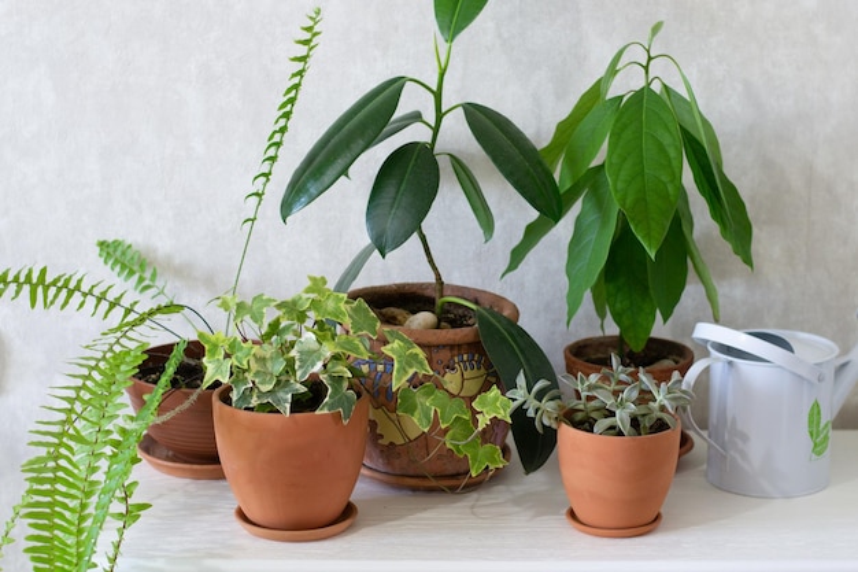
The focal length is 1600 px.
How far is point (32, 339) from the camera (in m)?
2.077
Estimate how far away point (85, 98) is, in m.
2.004
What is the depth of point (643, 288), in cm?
185.6
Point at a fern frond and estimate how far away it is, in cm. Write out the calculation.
Location: (278, 132)
Edges: (226, 327), (317, 8)
Size in pixels = √((317 - 226)² + (327 - 8)²) = 332 px
Real size ≈ 38.9 cm
Distance from the camera = focal length × real size / size in pixels = 1600 × 38.9 / 332 = 187.5 cm
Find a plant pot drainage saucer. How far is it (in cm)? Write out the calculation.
Location: (435, 482)
Edges: (361, 473), (502, 468)
Size in pixels = √((502 - 361)² + (473 - 468)²) = 141 px
Real size ≈ 15.9 cm
Distance from the camera = focal length × real size / size in pixels = 1600 × 15.9 / 141 = 180.4 cm
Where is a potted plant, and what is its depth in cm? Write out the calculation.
Location: (636, 206)
Edges: (631, 362), (658, 22)
Size in pixels = √((658 - 631)² + (362 - 22)²) = 341 px
Real size ≈ 38.4 cm
Distance from the camera = focal length × real size / size in pixels = 1600 × 38.4 / 341 = 180.2 cm
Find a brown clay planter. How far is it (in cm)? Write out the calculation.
Location: (452, 373)
Edges: (409, 486), (450, 286)
Size in pixels = √((450 - 409)² + (486 - 286)²) = 204 px
Real size ≈ 22.7 cm
Distance from the camera = focal length × real size / size in pixels = 1600 × 22.7 / 204 = 178.0 cm
